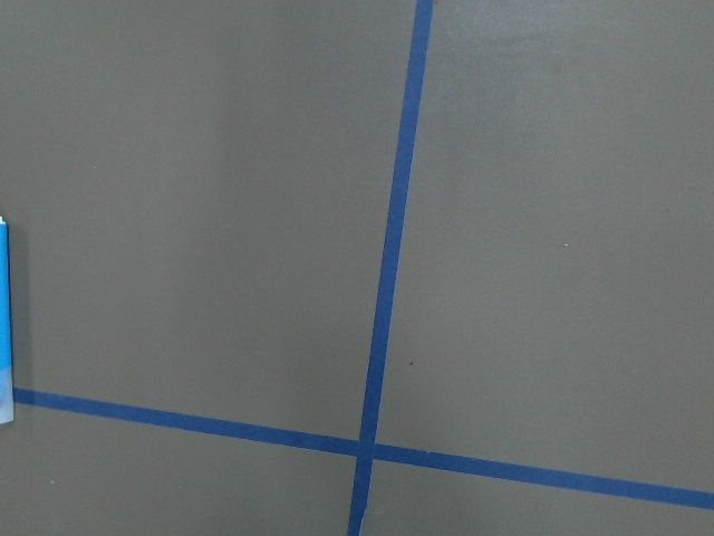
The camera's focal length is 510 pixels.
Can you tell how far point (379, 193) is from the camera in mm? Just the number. 312
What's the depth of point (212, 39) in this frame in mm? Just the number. 317
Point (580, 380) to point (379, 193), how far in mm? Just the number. 163
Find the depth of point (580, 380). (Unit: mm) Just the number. 306
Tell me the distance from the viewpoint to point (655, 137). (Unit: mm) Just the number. 296
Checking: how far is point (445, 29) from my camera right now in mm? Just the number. 304
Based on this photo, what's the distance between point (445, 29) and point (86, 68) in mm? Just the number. 225
